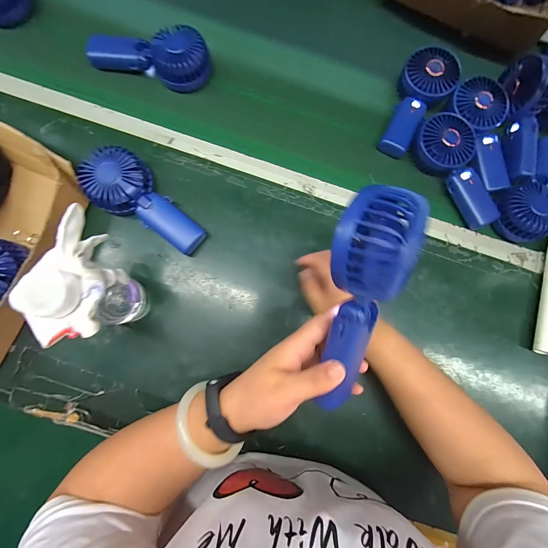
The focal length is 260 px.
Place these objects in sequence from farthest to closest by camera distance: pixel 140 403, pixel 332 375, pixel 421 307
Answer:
pixel 421 307
pixel 140 403
pixel 332 375

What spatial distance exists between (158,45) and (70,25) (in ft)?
0.873

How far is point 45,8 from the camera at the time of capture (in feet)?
1.565

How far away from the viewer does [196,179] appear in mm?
396

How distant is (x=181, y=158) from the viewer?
0.398 meters

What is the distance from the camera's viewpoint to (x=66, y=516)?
22.4 centimetres

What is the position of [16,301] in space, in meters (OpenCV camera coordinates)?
(-0.221, 0.024, 0.227)

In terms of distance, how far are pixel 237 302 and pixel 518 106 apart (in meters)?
0.514

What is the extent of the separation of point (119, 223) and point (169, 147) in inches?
5.42

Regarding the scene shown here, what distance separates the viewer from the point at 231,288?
38.1cm

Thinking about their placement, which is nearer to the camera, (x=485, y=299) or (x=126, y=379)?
(x=126, y=379)

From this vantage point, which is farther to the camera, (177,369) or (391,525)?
(177,369)

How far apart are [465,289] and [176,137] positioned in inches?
19.74

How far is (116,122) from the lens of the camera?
1.341 ft

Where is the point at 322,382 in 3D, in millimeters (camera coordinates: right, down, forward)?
(37, 84, 204)

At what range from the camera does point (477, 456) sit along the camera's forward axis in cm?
27.0

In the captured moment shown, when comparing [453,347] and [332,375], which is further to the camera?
[453,347]

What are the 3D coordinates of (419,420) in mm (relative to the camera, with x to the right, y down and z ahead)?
(170, 171, 307)

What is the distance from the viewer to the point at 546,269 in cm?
39.8

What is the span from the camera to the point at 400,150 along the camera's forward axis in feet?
1.355

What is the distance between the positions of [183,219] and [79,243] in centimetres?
13.2

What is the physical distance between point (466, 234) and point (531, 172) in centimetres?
12.7

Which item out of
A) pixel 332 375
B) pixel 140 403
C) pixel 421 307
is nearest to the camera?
pixel 332 375
